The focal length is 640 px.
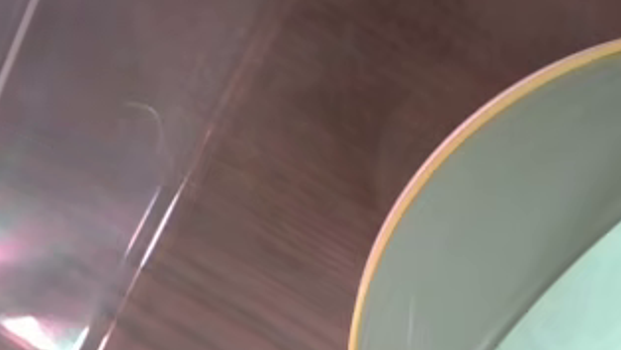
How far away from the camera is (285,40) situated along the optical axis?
0.531 feet

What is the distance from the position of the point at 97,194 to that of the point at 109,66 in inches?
1.35

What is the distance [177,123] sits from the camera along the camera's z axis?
0.559 feet

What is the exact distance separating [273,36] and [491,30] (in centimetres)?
5.3

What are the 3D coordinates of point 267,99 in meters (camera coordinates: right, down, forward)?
(-0.010, -0.019, 0.165)

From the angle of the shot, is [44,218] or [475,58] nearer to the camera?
[475,58]

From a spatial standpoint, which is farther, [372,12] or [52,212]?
[52,212]

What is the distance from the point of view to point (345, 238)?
0.553 feet

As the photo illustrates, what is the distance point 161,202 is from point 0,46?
5.6 cm

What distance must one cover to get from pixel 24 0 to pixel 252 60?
0.06 metres

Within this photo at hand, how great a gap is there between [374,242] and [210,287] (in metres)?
0.05

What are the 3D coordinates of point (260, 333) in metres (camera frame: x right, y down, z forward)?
(-0.014, 0.044, 0.178)

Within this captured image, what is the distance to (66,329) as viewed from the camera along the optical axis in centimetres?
18.7

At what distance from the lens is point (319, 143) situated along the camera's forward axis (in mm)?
165

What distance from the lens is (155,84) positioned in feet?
0.56

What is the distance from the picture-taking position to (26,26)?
17.2 cm

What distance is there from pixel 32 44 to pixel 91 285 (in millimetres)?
66

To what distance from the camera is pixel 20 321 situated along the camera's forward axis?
0.19 metres

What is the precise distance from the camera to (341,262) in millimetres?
170

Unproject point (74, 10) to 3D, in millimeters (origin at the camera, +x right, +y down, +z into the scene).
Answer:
(-59, -41, 169)

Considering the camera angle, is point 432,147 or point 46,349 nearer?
point 432,147
